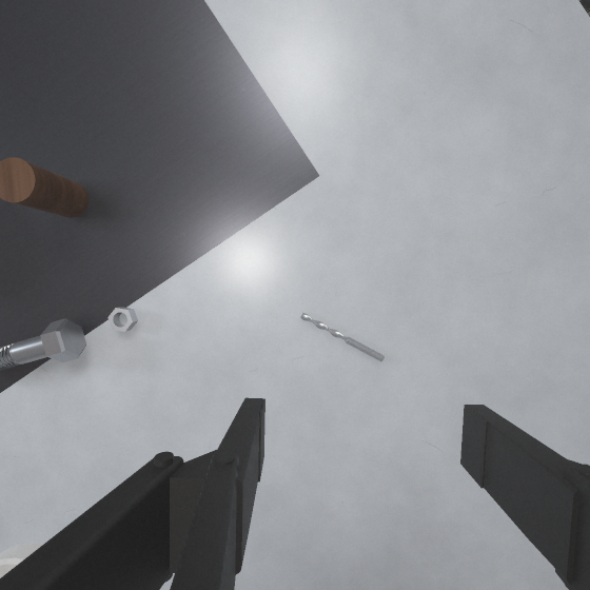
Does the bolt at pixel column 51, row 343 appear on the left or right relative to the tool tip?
left
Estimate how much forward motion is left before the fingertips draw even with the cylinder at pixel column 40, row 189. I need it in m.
roughly 0.126 m
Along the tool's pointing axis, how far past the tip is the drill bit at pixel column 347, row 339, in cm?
roughly 16.2 cm
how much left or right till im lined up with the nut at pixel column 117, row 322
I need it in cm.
18.3 cm left
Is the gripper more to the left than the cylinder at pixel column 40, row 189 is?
no
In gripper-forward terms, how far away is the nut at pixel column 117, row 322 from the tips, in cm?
roughly 17.1 cm
